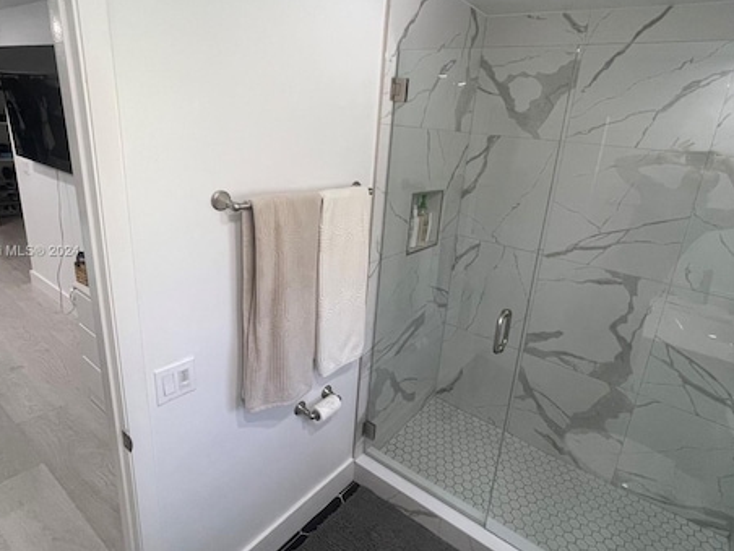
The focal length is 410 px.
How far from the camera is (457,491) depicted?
1994 mm

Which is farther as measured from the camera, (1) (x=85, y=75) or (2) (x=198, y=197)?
(2) (x=198, y=197)

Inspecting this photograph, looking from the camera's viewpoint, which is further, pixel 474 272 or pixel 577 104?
pixel 474 272

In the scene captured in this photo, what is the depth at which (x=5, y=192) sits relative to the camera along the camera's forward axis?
18.6 ft

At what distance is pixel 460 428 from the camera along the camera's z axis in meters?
2.46

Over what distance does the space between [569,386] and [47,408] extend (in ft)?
9.80

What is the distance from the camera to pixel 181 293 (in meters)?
1.16

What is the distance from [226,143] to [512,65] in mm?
1538

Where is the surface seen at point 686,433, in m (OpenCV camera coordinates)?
(1.51, 0.74, 1.87)

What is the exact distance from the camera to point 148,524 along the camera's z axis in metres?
1.29

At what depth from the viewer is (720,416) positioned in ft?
5.81

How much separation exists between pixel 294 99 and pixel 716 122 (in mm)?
1697

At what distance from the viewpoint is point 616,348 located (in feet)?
6.53

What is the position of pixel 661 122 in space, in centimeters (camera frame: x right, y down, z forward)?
(131, -68, 168)

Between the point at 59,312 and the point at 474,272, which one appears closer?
the point at 474,272

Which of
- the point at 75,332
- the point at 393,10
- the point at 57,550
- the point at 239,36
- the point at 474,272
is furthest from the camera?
the point at 75,332

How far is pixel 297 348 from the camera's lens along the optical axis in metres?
1.47

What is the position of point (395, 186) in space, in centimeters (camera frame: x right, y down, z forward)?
(14, -41, 179)

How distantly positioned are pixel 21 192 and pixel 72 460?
269cm

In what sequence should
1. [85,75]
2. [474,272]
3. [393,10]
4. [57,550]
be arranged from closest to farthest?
1. [85,75]
2. [393,10]
3. [57,550]
4. [474,272]

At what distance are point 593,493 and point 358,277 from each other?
1.67 m

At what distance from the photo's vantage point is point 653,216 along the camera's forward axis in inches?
69.0

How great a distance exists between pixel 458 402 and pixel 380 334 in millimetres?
896
